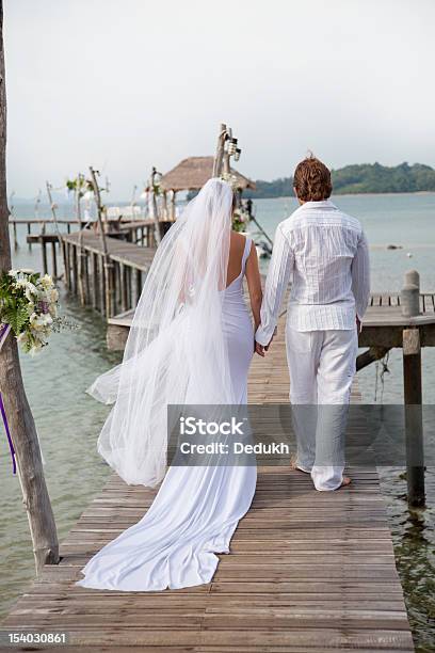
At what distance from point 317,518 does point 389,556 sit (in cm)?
64

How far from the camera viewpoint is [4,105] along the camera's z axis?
4.42 meters

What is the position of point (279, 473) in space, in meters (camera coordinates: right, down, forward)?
(0.39, 0.91, 5.95)

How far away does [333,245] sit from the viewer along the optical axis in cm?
527

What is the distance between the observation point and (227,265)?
5504mm

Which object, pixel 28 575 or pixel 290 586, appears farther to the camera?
pixel 28 575

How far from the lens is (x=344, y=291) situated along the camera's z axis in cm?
538

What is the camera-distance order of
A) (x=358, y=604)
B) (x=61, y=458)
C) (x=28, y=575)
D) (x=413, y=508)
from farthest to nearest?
1. (x=61, y=458)
2. (x=413, y=508)
3. (x=28, y=575)
4. (x=358, y=604)

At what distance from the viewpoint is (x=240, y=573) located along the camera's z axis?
4.36 metres

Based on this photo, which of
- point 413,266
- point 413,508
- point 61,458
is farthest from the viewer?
point 413,266

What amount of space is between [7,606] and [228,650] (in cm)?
382

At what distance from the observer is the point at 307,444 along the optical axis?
5848 mm

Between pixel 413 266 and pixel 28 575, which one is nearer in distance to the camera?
pixel 28 575

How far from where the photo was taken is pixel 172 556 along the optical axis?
14.8 feet

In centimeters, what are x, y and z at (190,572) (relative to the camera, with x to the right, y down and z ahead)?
(-12, 111, 434)

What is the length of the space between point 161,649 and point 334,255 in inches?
96.1

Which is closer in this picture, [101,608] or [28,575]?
[101,608]

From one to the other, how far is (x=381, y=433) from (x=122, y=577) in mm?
8044

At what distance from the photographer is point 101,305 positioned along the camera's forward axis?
25016mm

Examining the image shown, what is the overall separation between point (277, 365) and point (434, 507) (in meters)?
2.01

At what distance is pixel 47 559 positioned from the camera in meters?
4.70

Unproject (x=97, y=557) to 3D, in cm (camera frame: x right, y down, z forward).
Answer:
(-57, 109, 452)

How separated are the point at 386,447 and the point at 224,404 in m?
6.16
